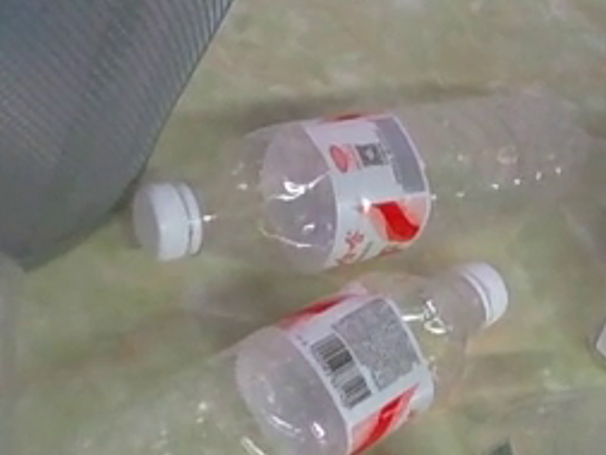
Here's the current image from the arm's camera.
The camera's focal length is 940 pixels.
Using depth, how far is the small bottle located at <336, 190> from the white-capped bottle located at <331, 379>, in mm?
88 mm.
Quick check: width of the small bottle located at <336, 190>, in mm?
63 mm.
